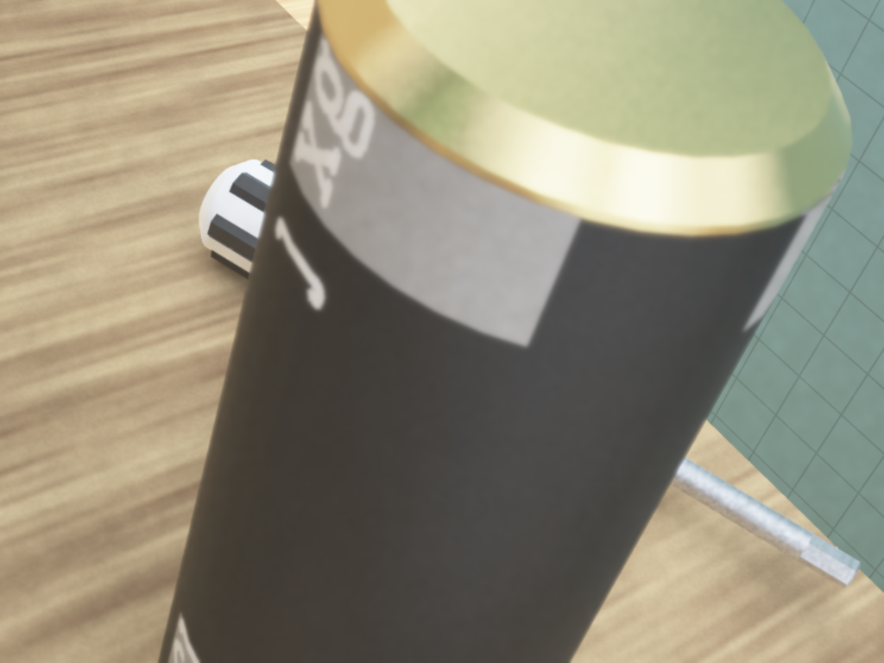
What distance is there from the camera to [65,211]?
0.300m

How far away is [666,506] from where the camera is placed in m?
0.284

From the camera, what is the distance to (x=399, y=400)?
0.138m

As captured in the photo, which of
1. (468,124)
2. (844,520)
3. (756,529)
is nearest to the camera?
(468,124)

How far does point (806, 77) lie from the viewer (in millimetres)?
138

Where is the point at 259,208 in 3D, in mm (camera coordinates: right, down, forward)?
(-36, -24, 286)

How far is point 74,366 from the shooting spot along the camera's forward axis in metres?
0.270

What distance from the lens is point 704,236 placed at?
4.85 inches

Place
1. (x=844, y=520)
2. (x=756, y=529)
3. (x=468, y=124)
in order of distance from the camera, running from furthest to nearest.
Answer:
(x=844, y=520) > (x=756, y=529) > (x=468, y=124)

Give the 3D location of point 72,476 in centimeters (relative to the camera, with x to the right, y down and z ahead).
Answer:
(-6.4, 2.5, 25.1)

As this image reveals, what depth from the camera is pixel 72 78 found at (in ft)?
1.093

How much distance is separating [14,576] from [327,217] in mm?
125

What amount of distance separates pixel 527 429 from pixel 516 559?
2.0cm

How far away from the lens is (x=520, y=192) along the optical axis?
120 mm

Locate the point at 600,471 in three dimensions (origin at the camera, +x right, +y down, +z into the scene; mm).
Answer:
(16, 14, 144)

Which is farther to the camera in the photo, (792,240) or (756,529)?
(756,529)

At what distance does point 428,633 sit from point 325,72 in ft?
0.207

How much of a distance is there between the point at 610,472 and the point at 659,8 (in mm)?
45

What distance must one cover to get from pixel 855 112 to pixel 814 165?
499mm

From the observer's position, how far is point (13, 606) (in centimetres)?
22.9

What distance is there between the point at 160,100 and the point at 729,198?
0.768ft

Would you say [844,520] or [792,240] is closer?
[792,240]
